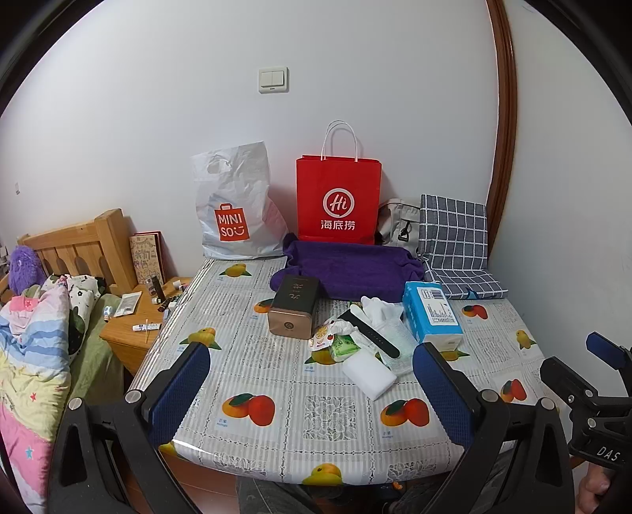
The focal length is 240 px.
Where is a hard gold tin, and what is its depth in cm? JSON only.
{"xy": [294, 316], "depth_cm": 42.8}
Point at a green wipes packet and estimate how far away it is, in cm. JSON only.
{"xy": [344, 346], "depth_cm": 41.0}
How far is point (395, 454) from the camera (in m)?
0.27
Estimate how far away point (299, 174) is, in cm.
60.6
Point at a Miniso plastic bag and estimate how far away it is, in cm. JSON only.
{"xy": [233, 206], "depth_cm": 56.1}
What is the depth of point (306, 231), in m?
0.70
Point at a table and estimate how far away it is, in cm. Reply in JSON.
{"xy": [277, 395], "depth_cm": 35.2}
